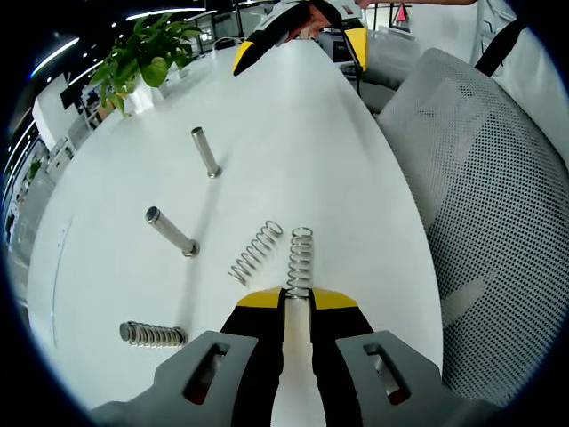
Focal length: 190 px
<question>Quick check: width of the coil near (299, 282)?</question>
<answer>Maybe 17mm.</answer>
